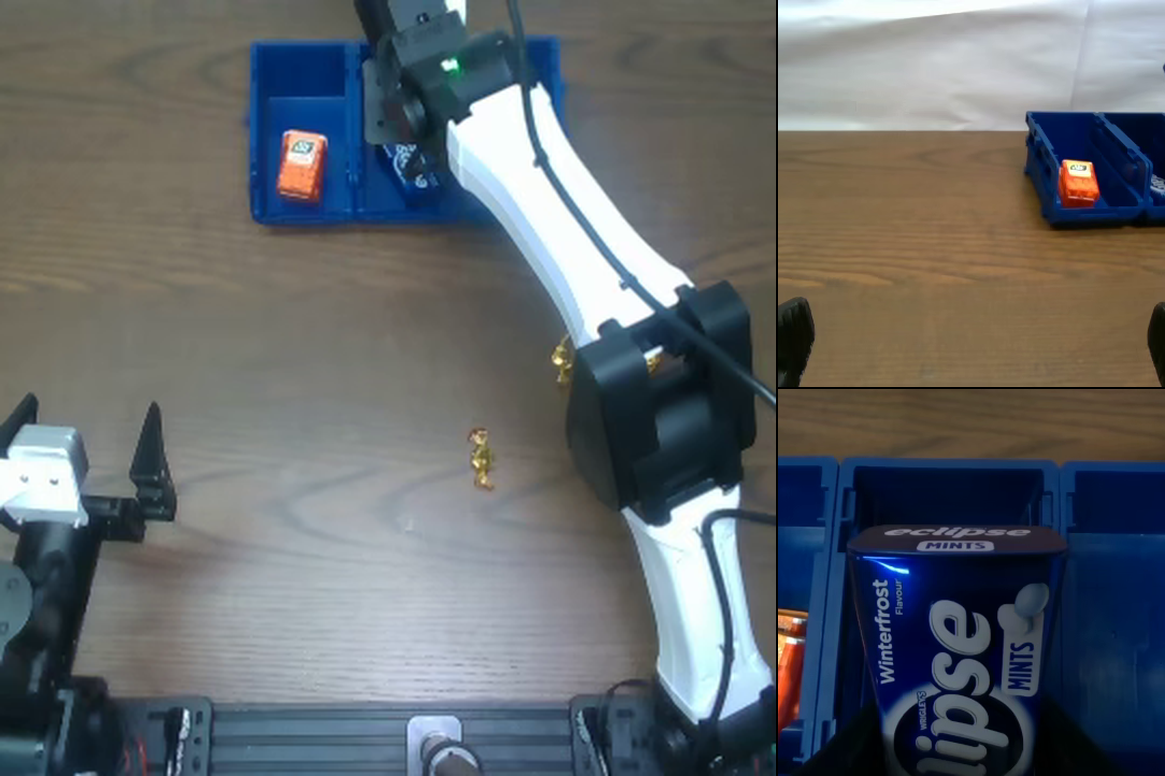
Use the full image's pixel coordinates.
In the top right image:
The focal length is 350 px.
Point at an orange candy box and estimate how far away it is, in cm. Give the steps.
Pixel: (1078, 182)
Opposite edges: (1059, 183), (1097, 183)
Size in the image = 1097 - 1059 = 38 px
Physical size ≈ 4.2 cm
Depth = focal length · physical size / size in the image = 350 · 4.2 / 38 = 38.7 cm
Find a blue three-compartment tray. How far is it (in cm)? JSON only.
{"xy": [1044, 171], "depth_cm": 40.3}
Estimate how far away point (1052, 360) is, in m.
0.258
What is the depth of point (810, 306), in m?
0.292
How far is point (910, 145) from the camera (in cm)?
55.5
